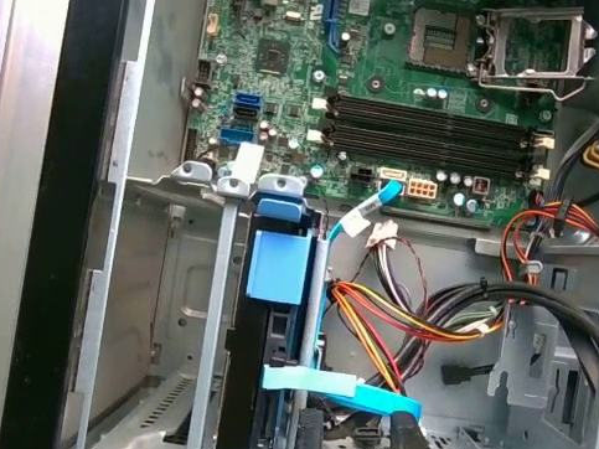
the disk at (x=275, y=314) distance to camera (centimetres):
19.4
est. distance point (x=373, y=118) to the disk at (x=275, y=314) (centimetres):
18.5
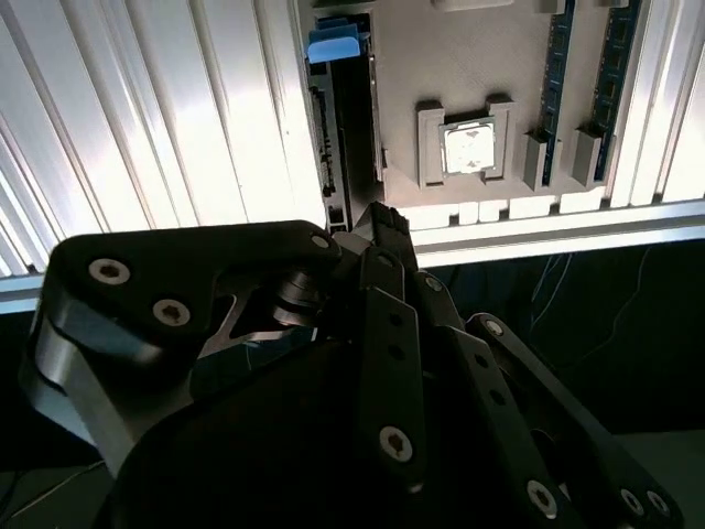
the disk at (x=334, y=46) distance to camera (centimetres):
13.4
est. distance point (x=502, y=52) to the processor at (x=467, y=147) (centimetres):
6.2
